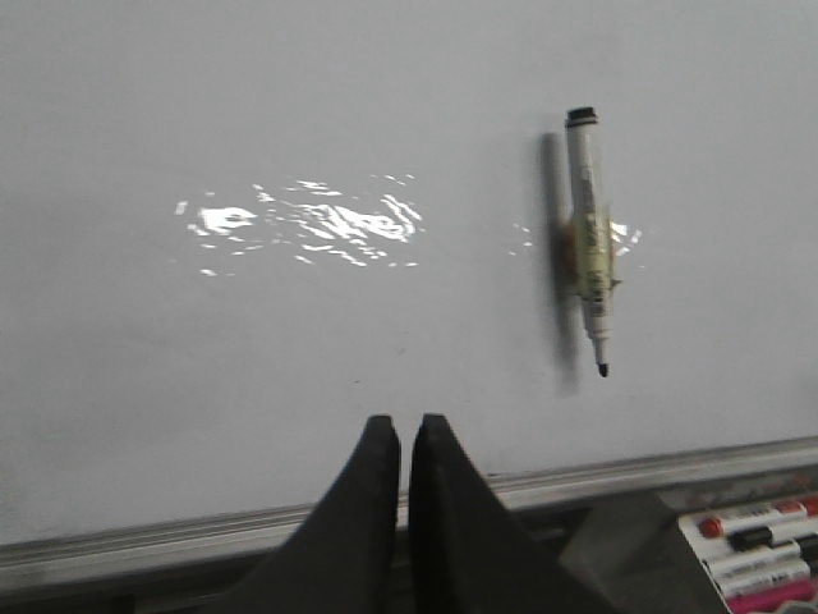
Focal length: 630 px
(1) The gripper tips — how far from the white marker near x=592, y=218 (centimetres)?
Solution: 22
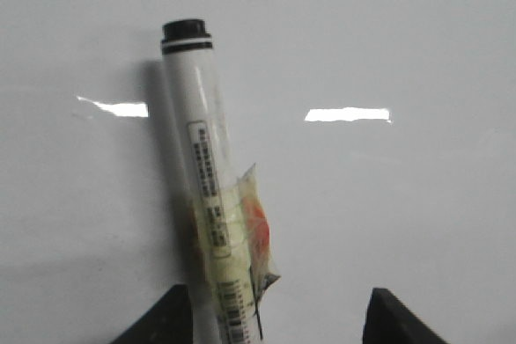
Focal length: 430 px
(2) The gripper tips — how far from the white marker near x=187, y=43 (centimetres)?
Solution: 8
